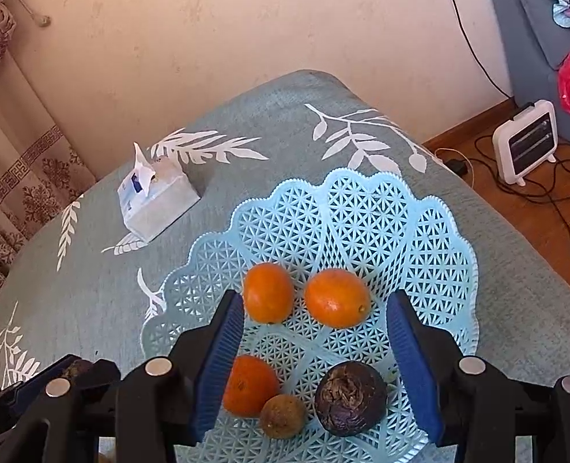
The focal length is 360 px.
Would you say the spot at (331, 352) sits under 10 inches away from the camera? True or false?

true

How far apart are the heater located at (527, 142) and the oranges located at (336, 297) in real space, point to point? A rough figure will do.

46 inches

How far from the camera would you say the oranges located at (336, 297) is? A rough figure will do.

8 inches

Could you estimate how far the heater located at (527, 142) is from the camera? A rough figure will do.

39 inches

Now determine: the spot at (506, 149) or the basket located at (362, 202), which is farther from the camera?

the spot at (506, 149)

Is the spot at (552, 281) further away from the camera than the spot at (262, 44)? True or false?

false

